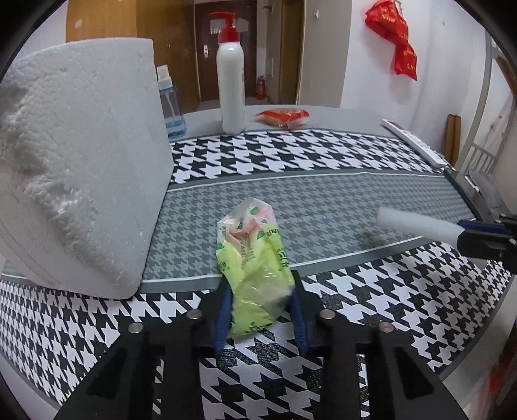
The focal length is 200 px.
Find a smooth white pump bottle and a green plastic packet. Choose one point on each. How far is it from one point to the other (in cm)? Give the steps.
Smooth white pump bottle: at (230, 54), depth ~ 18.9 cm
Green plastic packet: at (252, 258), depth ~ 10.5 cm
Gap across the image ~ 24.5 cm
Depth gap = 18.9 - 10.5 = 8.4 cm
Distance = sqrt(gap across the image**2 + depth gap**2) = sqrt(24.5**2 + 8.4**2) = 25.9 cm
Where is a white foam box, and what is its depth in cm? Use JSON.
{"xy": [117, 161], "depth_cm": 9.8}
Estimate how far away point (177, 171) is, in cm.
21.9
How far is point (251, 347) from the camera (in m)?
0.102
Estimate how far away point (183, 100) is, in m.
1.882
